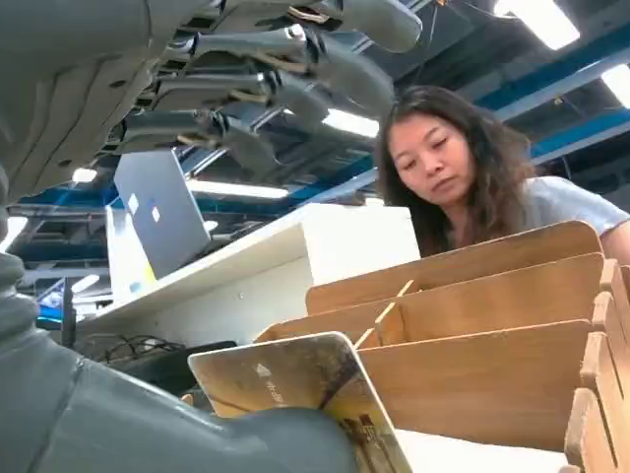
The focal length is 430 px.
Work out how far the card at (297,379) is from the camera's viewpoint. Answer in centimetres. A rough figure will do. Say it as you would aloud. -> nine centimetres
